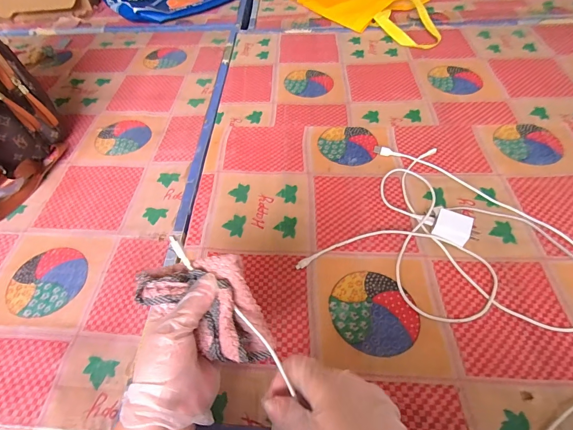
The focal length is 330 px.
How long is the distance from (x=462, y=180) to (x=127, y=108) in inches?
26.82

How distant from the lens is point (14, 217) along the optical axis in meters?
0.534

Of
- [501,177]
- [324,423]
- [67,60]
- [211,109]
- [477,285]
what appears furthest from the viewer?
[67,60]

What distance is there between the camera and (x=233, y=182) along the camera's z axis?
57.0cm

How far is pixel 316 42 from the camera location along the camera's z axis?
2.837 ft

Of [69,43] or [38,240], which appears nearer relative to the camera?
[38,240]

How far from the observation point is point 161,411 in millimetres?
256

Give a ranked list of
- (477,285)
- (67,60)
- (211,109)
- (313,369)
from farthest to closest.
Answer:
(67,60) → (211,109) → (477,285) → (313,369)

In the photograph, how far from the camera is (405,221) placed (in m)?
0.516

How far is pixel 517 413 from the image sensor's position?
0.364 metres

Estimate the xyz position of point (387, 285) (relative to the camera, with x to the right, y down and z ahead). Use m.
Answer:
(0.134, 0.094, 0.453)

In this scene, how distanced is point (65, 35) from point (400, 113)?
96.2 centimetres

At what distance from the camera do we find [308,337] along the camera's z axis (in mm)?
411

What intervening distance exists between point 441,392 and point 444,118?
0.495 m

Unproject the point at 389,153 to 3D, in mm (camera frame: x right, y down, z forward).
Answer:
(181, -110, 604)

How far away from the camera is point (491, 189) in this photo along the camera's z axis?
1.836 ft

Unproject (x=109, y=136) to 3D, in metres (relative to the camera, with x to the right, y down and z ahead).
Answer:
(-0.356, -0.157, 0.649)

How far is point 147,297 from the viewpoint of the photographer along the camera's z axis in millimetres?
306

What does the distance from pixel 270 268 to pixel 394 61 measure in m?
0.611

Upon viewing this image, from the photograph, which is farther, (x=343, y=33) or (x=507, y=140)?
(x=343, y=33)

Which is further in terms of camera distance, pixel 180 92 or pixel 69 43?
pixel 69 43

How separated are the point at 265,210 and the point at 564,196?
470 mm

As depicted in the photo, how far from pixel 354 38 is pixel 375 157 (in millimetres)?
443
